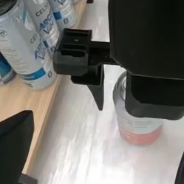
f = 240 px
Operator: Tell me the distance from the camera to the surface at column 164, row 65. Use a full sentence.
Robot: The picture puts the surface at column 164, row 65 at a depth of 11.5 cm.
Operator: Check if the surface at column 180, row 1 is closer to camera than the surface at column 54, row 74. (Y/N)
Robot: Y.
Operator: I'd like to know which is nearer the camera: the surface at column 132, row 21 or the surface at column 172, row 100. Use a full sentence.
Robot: Between the surface at column 172, row 100 and the surface at column 132, row 21, the nearer to the camera turns out to be the surface at column 132, row 21.
